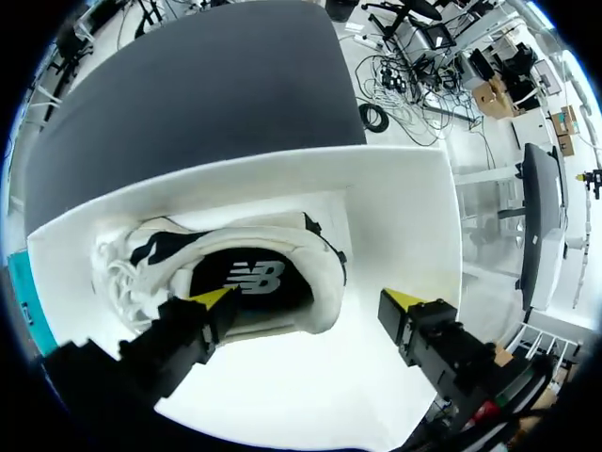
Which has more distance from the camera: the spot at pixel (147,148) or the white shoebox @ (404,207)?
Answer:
the spot at pixel (147,148)
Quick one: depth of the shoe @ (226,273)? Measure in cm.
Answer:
16 centimeters
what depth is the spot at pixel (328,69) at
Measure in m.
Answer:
0.20 meters
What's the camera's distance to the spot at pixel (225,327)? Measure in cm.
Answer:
9 centimeters
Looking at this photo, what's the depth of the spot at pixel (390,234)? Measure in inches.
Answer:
5 inches
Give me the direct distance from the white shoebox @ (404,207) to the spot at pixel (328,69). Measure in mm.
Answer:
215 millimeters
